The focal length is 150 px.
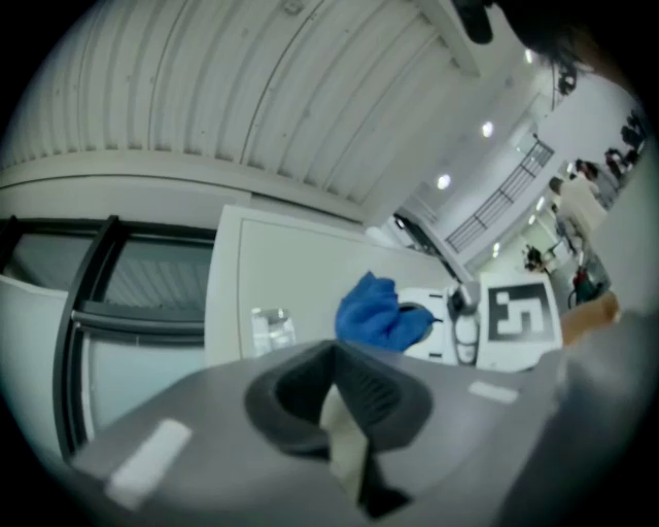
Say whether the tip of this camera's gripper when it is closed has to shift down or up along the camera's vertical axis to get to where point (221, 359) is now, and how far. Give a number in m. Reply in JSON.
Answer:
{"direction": "down", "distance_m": 0.030}

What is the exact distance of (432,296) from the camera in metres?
0.152

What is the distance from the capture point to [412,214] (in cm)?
484.5

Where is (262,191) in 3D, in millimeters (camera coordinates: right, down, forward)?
(-511, -533, 1047)

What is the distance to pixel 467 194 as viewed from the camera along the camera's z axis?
4.086m

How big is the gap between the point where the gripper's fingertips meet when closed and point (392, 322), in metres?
0.054

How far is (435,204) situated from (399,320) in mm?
6283

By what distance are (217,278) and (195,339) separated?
2.472 ft

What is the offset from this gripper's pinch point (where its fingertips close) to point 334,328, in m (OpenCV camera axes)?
(-0.004, 0.028, 0.072)

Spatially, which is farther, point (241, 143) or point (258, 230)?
point (241, 143)

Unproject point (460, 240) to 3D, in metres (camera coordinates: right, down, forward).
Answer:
(4.645, -0.817, 4.572)

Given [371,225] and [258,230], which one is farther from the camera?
[371,225]

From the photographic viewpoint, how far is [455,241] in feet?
15.411

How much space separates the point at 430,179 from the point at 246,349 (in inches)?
217.93

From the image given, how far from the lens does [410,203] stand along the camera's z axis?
4.493m

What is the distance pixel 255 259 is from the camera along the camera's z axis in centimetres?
18.8

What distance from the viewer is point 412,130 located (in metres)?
1.057

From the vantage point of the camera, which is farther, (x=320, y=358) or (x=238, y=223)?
(x=238, y=223)

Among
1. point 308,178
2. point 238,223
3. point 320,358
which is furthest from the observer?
point 308,178

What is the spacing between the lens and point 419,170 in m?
1.145

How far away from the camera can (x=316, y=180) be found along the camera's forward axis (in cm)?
129.6

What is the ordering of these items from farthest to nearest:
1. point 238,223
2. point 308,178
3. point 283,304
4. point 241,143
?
point 308,178 → point 241,143 → point 238,223 → point 283,304

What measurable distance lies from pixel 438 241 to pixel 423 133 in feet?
16.002

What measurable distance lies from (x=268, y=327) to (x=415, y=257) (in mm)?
528

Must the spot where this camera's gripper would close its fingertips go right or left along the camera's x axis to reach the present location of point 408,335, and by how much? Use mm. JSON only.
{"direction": "right", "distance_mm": 64}

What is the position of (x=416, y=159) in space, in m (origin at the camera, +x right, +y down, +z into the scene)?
(0.766, -0.931, 1.130)

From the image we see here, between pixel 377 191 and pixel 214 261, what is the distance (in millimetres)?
1648
